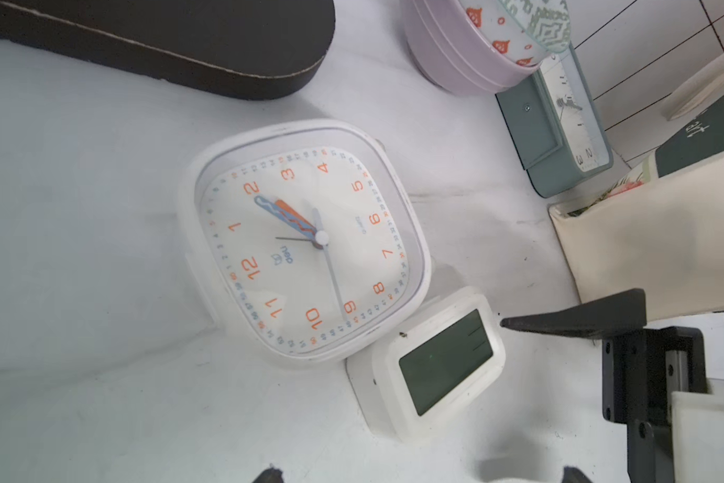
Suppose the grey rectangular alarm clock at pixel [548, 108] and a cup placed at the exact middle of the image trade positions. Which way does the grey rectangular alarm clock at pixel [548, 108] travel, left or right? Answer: Left
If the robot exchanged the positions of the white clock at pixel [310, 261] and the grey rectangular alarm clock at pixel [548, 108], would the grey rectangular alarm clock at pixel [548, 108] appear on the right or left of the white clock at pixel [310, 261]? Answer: Left
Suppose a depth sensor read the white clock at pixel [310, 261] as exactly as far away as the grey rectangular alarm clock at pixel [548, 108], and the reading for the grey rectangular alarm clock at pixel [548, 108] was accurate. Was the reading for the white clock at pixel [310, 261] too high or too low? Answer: Too high
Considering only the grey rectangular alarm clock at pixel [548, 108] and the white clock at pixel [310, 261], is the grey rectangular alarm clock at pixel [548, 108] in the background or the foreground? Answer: The background
